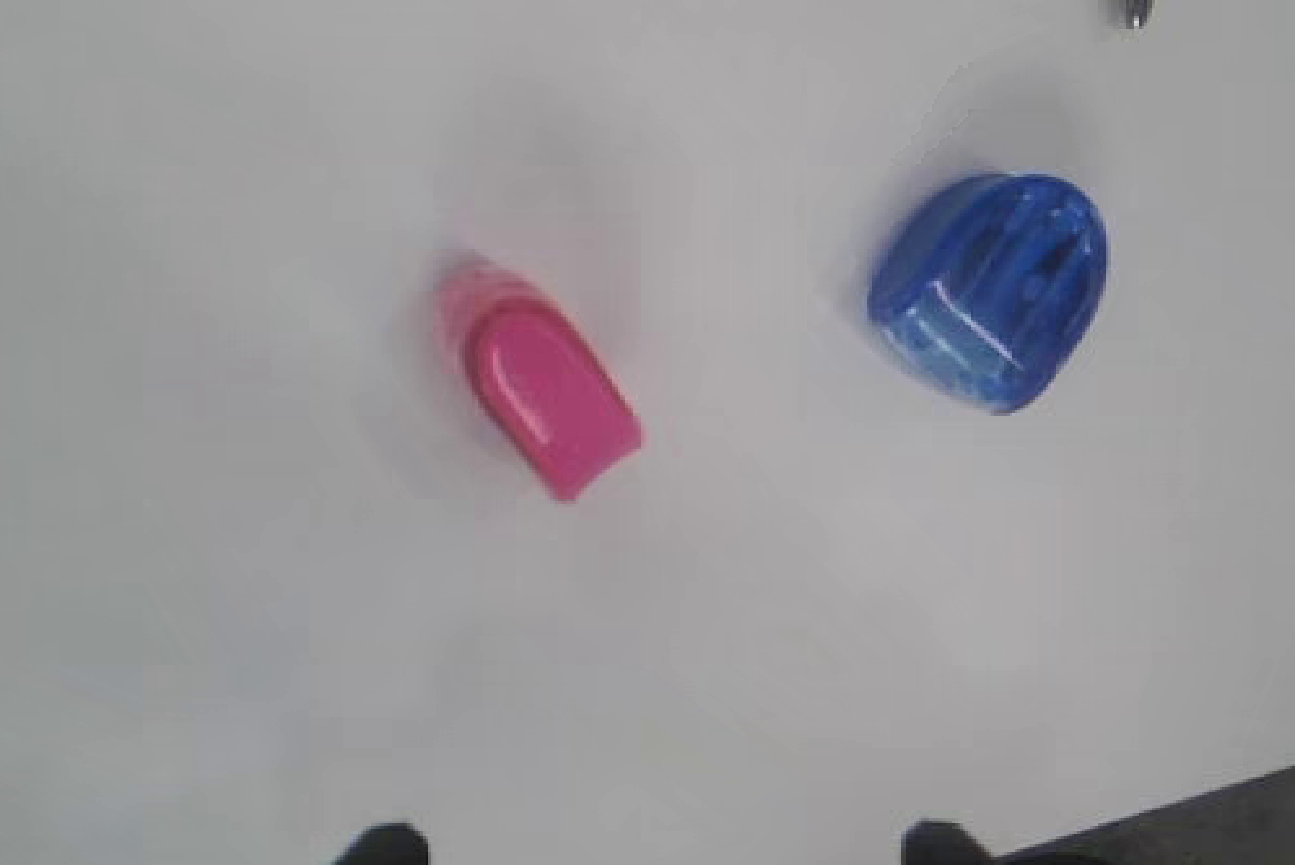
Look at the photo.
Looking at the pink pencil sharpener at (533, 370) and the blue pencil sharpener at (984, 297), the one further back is the blue pencil sharpener.
